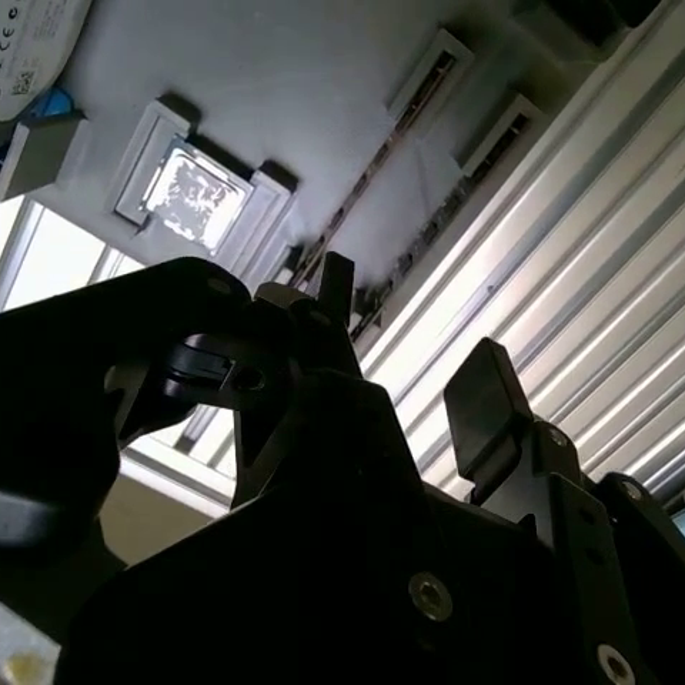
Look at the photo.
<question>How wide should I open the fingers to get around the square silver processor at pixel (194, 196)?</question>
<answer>approximately 3.8 cm</answer>
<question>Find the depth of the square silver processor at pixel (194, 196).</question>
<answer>approximately 23.6 cm</answer>
